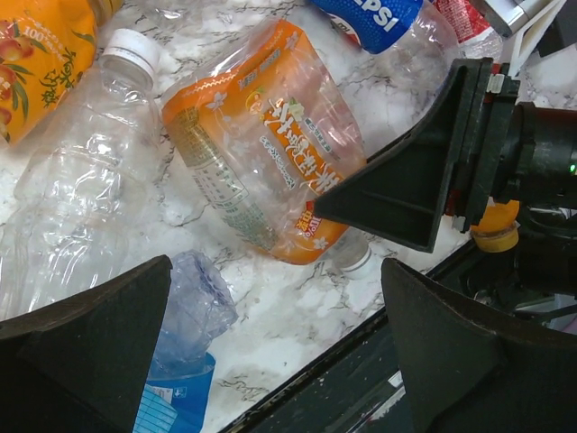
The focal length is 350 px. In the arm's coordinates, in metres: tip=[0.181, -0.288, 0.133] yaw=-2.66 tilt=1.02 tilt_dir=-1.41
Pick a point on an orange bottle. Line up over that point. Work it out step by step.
Orange bottle: pixel (496, 234)
Spot straight below the gripper: (213, 258)
Offset right in the image ~ 0.281 m
Offset up in the image ~ 0.020 m
Image right, in the arm's axes = (cos(yaw), sin(yaw)) = (cos(-2.66), sin(-2.66)) = (-0.886, -0.463)
Image up, in the arm's axes = (-sin(yaw), cos(yaw)) = (0.463, -0.886)
Move = offset right * image right + offset up * image up = 0.281 * (-0.886, -0.463) + 0.020 * (0.463, -0.886) = (-0.240, -0.148) m
Target = tip + move = (0.181, -0.288) + (-0.240, -0.148) = (-0.059, -0.436) m
Length of the move = sqrt((-0.240)**2 + (-0.148)**2) = 0.282 m
Already lined up (within 0.02 m)? 0.282 >= 0.02, so no
